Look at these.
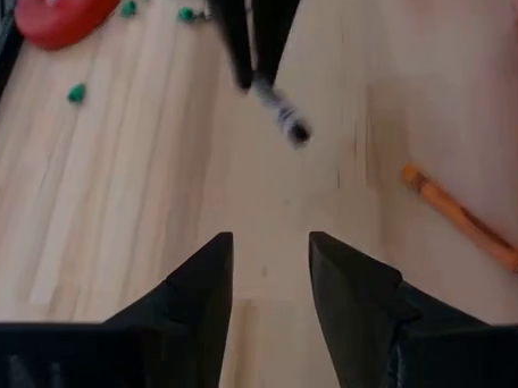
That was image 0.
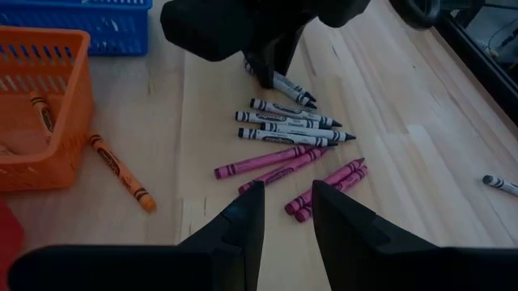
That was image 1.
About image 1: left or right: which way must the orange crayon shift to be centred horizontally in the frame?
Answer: right
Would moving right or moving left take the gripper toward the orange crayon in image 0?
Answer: right
